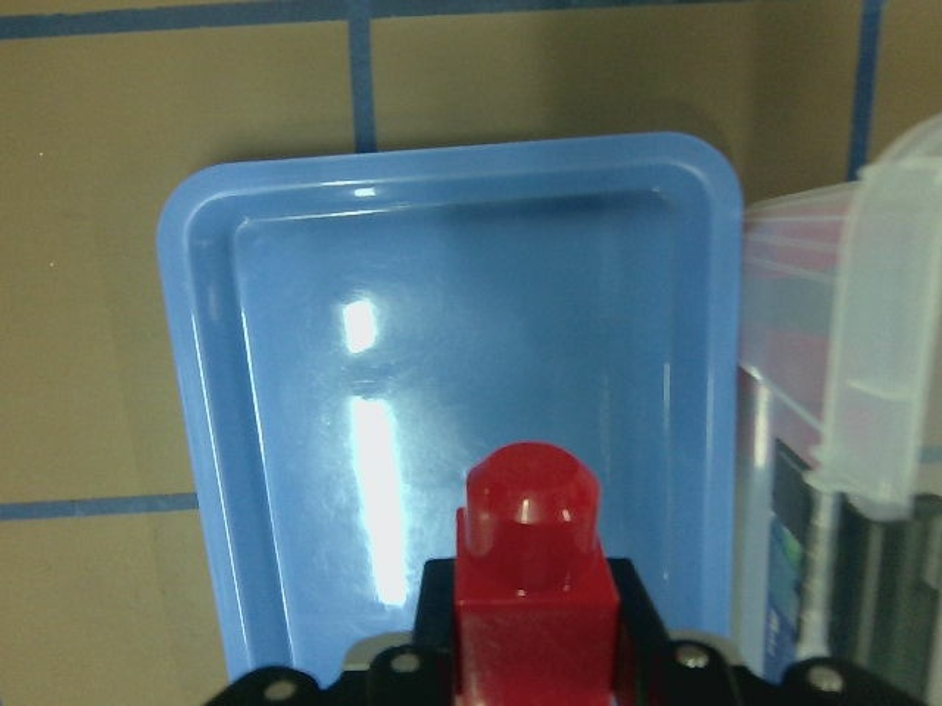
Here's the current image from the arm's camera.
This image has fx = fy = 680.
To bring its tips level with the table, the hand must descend twenty centimetres.
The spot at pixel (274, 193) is two centimetres above the table.
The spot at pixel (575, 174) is two centimetres above the table.
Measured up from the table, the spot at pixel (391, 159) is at two centimetres.
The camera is thirty-four centimetres above the table.
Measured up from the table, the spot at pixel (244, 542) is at two centimetres.
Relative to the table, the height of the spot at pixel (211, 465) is three centimetres.
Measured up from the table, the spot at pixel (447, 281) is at zero centimetres.
